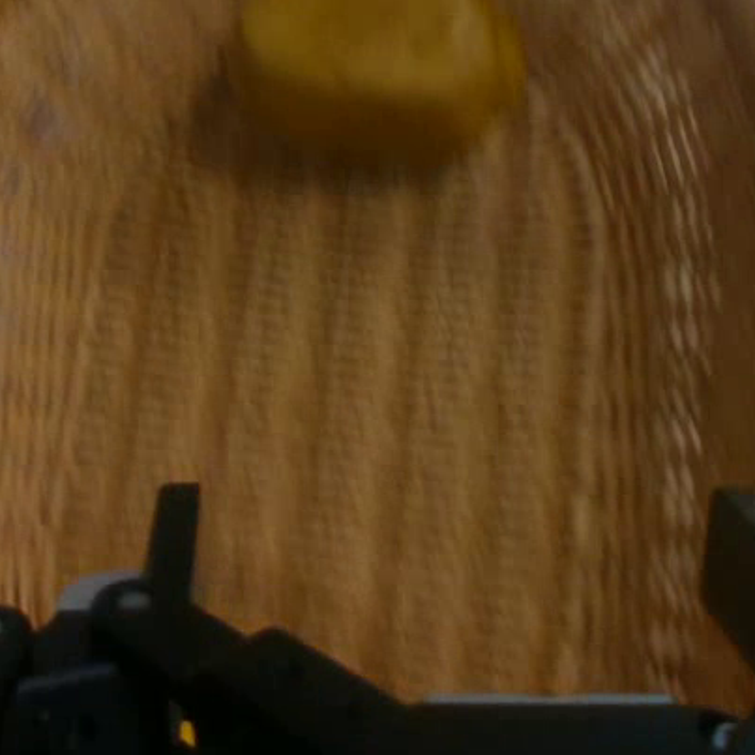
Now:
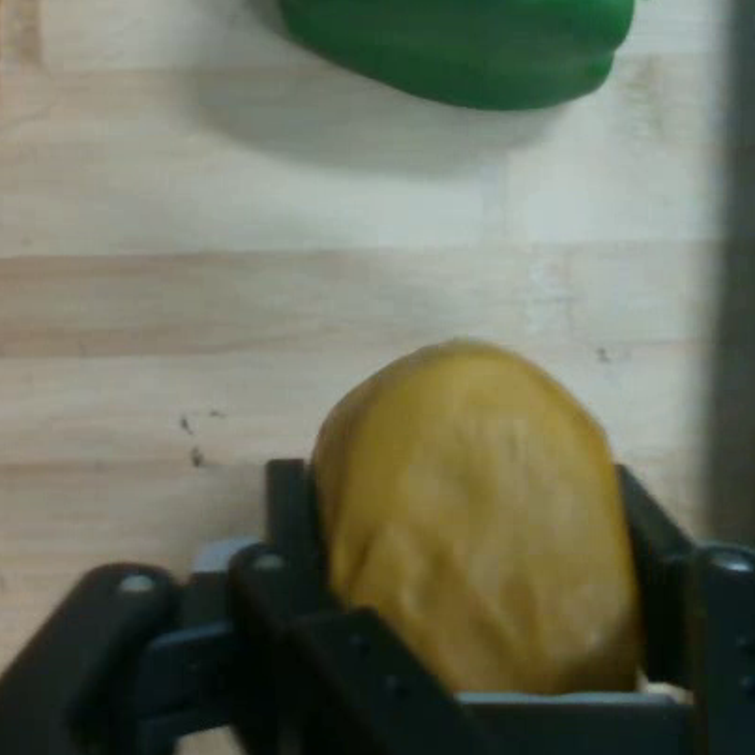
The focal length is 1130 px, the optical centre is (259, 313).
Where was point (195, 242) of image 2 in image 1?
out of view
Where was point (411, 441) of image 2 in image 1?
out of view
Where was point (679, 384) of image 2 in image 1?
out of view
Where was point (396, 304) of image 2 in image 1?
out of view
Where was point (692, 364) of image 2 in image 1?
out of view
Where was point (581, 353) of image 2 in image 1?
out of view
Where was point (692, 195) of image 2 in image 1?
out of view
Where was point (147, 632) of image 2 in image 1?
on the gripper
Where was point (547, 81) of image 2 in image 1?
out of view
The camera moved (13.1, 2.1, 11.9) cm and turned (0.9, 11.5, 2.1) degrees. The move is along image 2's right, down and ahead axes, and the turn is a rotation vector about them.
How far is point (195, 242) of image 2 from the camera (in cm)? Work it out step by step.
Same point in image 1: out of view, so can't triangulate
Depth by eye: about 26.4 cm
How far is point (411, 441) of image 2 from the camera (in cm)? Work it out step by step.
Same point in image 1: out of view, so can't triangulate
Depth by eye: about 15.5 cm
